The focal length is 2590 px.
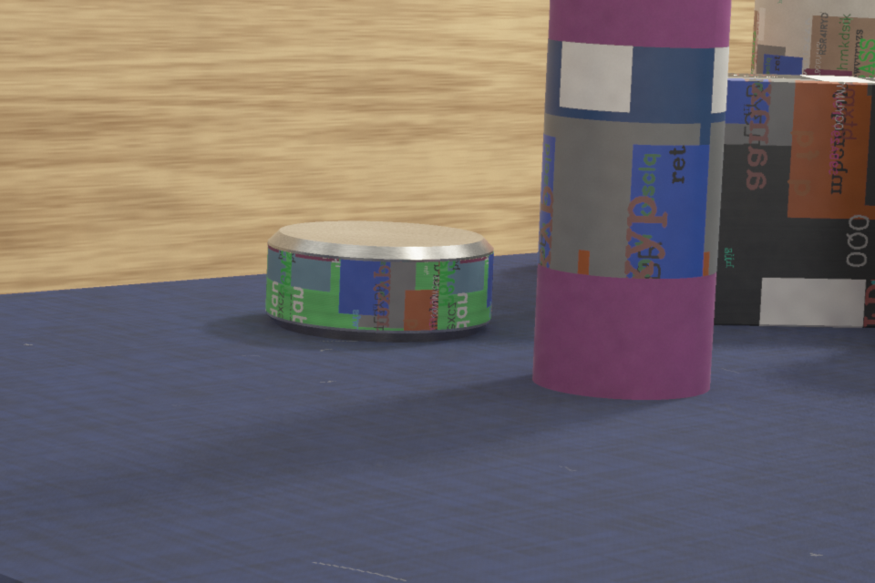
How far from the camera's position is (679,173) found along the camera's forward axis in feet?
2.75

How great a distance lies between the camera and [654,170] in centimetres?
83.7

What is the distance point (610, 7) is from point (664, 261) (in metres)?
0.08

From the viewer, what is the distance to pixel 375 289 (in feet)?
3.07

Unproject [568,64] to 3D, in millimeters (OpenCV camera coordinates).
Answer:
(43, -74, 843)

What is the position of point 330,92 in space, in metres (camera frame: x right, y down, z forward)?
(-0.064, -0.118, 1.542)

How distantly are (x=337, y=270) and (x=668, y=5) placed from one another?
174 millimetres

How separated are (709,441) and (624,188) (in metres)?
0.10

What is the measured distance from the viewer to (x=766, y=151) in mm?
1005

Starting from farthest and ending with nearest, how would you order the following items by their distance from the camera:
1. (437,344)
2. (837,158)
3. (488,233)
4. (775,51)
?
(488,233)
(775,51)
(837,158)
(437,344)

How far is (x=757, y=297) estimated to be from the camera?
1013 mm

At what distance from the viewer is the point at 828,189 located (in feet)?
3.32

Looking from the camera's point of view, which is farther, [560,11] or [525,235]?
[525,235]

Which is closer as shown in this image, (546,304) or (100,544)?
(100,544)

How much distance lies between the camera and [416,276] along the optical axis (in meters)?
0.94

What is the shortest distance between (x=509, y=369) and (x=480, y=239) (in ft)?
0.29

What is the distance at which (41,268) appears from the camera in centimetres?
142.1
